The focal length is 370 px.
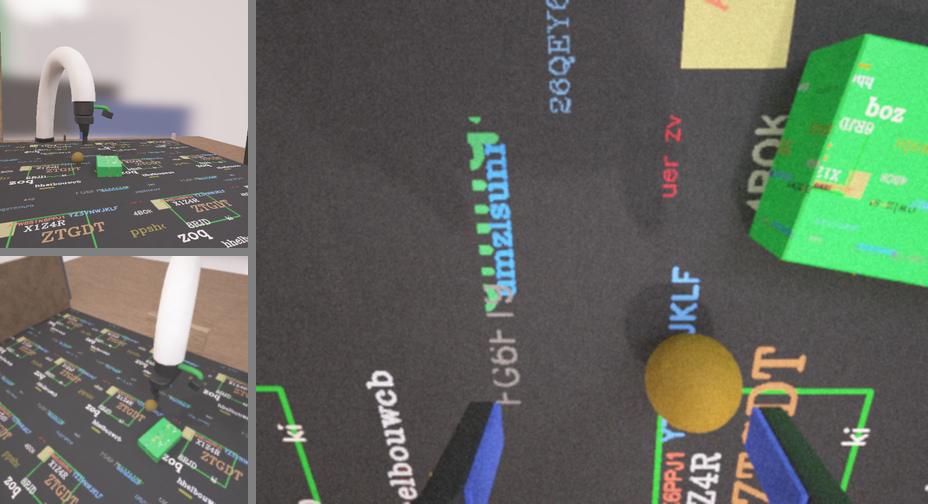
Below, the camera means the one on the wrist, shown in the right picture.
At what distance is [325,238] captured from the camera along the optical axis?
0.530 ft

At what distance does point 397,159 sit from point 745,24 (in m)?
0.142

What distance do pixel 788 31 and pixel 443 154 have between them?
5.39 inches

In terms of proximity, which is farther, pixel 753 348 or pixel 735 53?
pixel 753 348

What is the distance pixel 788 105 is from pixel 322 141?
0.600ft

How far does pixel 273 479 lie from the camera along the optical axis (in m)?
0.208

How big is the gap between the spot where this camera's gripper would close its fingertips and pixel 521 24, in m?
0.139

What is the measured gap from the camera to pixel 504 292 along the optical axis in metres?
0.169

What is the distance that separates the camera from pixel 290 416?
0.193 meters

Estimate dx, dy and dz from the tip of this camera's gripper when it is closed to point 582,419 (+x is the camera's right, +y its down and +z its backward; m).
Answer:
(-0.014, 0.037, -0.085)

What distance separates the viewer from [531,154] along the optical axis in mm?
149

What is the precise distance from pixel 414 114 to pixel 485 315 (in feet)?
0.295

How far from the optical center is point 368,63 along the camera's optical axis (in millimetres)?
139

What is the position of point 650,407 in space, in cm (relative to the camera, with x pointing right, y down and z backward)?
(3.0, 7.9, -18.8)

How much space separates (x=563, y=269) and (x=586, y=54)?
8.6 cm

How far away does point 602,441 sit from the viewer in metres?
0.196

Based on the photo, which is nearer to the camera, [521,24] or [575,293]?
[521,24]

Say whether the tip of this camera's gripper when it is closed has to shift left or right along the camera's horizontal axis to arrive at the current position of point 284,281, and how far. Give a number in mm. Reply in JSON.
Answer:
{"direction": "left", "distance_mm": 148}

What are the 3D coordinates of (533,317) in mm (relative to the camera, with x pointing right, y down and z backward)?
(-27, 30, -173)

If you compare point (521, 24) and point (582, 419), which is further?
point (582, 419)

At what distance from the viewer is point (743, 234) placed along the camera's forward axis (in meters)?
0.159

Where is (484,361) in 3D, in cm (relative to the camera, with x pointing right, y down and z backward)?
(-5.2, 5.3, -18.1)

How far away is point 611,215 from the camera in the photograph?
0.157m

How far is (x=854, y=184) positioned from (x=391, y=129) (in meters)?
0.168

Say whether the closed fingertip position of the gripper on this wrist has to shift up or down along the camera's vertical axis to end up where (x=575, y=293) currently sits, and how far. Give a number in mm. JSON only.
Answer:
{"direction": "up", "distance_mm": 31}
